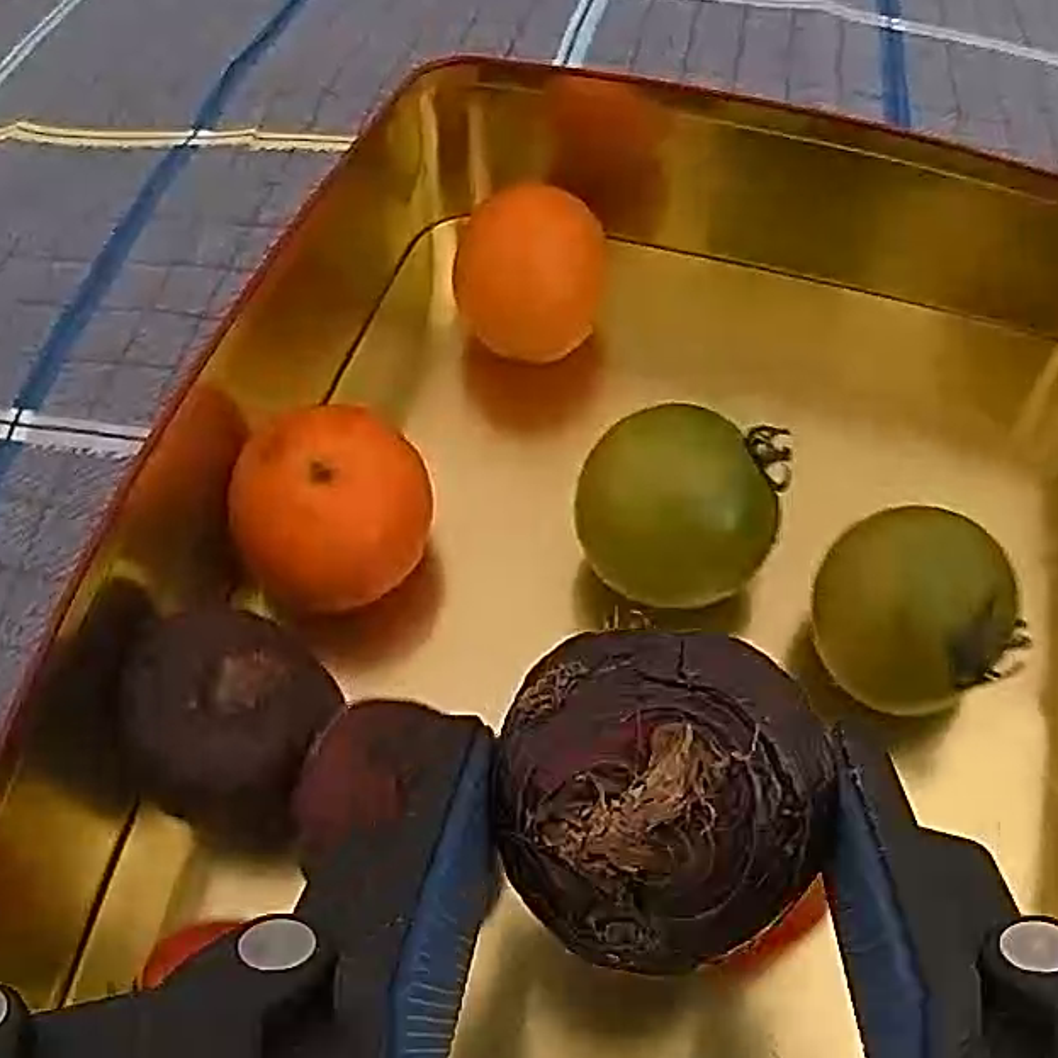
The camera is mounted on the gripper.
> If the dark purple fruit near [661, 768] slid into the dark brown round fruit near [226, 700], which way would the dark brown round fruit near [226, 700] get knocked from the camera's view, right or left?
left
> Would light from a torch held at the dark brown round fruit near [226, 700] have to travel right or left across the picture to reach the dark purple fruit near [661, 768]?
right
> After a quarter turn clockwise of the image, which of the dark purple fruit near [661, 768] or the orange fruit near [529, 270] lies closer to the left edge?
the dark purple fruit
> If the two objects were actually the same size, which would look smaller in the image, the dark brown round fruit near [226, 700] or the dark purple fruit near [661, 768]?
the dark brown round fruit
> At a constant speed, which of the dark brown round fruit near [226, 700] or the dark purple fruit near [661, 768] would the camera reach sooner if heading straight for it?
the dark purple fruit
